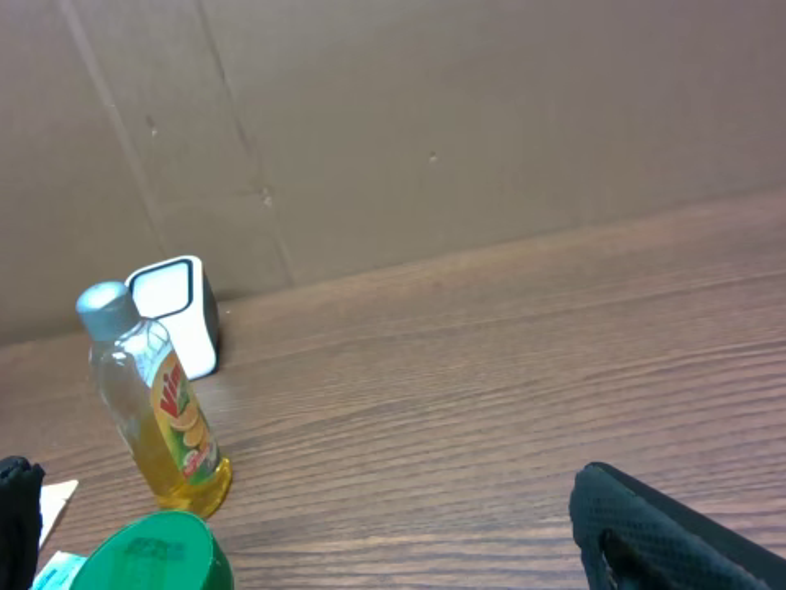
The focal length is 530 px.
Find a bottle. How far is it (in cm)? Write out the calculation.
Position in the image: (144, 387)
Edges: (113, 419), (187, 383)
Size in pixels = sqrt((187 - 113)**2 + (419 - 383)**2) = 82 px
Real size ~ 4.9 cm
Distance = focal length * real size / size in pixels = 530 * 4.9 / 82 = 31.7 cm
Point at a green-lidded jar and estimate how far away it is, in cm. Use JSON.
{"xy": [162, 556], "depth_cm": 22.6}
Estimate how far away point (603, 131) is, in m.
0.537
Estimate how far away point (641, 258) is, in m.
0.495
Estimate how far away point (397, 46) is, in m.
0.526
